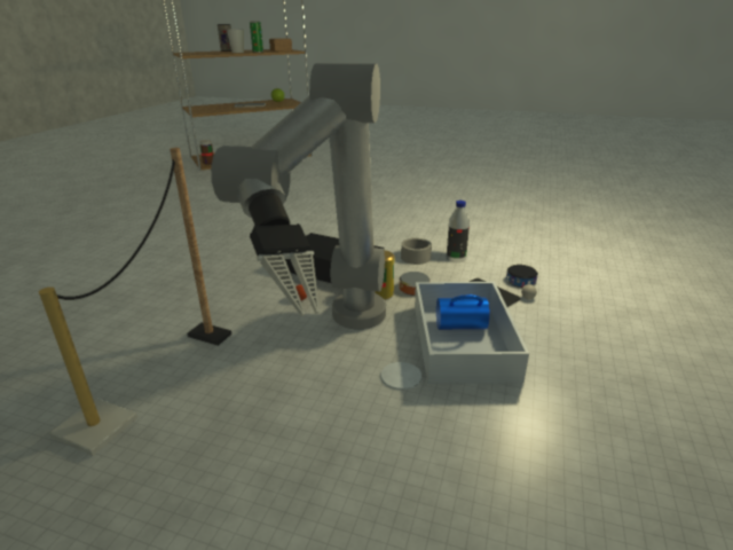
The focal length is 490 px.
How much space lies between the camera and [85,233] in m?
1.744

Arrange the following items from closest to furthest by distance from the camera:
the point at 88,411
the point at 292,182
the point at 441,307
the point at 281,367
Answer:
the point at 88,411
the point at 281,367
the point at 441,307
the point at 292,182

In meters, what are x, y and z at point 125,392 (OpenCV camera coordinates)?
(-0.492, 0.239, 1.003)

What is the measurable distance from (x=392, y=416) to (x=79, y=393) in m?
0.561

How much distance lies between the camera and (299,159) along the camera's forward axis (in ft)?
2.988

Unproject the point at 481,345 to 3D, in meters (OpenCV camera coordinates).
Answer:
(0.265, 0.162, 1.131)

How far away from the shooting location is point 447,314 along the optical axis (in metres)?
1.143

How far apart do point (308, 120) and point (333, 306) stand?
495mm

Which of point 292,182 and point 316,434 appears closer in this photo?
point 316,434

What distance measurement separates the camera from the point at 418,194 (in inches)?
82.51

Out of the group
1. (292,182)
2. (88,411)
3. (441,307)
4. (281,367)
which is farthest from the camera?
(292,182)

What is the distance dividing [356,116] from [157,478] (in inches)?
28.13

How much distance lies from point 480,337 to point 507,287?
27.8 centimetres

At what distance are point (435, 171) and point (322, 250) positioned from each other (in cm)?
116.1

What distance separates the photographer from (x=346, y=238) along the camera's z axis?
1094mm

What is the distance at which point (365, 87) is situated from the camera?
34.09 inches

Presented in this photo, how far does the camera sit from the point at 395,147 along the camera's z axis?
9.322 feet

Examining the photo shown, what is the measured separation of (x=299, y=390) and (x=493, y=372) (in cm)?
39.8

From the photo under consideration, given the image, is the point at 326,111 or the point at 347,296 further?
the point at 347,296

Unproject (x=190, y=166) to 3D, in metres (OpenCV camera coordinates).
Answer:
(-0.896, -0.551, 2.505)

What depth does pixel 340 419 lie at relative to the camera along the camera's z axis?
3.053 ft

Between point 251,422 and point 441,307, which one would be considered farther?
point 441,307

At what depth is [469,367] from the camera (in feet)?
3.283
